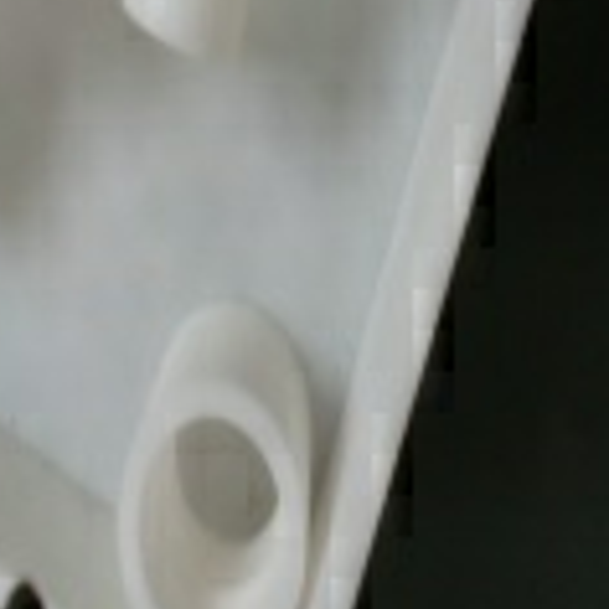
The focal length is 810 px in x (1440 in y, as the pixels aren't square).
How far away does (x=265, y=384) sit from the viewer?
0.488 feet

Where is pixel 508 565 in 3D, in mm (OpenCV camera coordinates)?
(44, 31, 175)

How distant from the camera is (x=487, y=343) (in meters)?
0.167

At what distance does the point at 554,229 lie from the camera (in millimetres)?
162

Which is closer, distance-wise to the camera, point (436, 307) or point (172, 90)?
point (436, 307)

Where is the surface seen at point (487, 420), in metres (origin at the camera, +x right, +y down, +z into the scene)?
(0.038, 0.014, 0.170)

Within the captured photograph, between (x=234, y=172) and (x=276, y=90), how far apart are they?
0.012 meters

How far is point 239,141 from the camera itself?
6.27 inches

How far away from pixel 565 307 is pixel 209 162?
0.074 meters

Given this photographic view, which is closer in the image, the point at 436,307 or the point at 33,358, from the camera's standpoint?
the point at 436,307

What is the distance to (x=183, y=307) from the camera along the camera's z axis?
165mm

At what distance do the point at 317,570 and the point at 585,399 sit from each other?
0.202 ft

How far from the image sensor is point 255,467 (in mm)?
168

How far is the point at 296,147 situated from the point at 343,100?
0.034ft

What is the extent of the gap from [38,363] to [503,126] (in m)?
0.097

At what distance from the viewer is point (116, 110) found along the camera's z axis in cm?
15.9

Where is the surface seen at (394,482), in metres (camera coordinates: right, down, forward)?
(0.019, 0.021, 0.173)

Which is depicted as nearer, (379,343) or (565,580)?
(379,343)

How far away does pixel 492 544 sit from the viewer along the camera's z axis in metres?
0.174

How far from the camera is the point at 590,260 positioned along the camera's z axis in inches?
6.42
